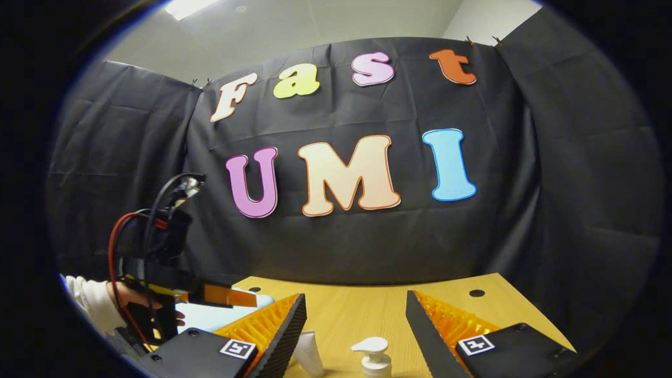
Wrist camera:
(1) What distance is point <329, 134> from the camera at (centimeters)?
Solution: Approximately 81.7 cm.
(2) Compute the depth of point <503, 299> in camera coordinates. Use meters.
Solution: Roughly 0.401 m from the viewpoint.
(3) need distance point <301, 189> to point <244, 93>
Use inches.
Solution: Just about 28.9 in.
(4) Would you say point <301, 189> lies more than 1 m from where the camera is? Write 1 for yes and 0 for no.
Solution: 0
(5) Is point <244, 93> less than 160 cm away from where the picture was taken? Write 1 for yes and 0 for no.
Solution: 1
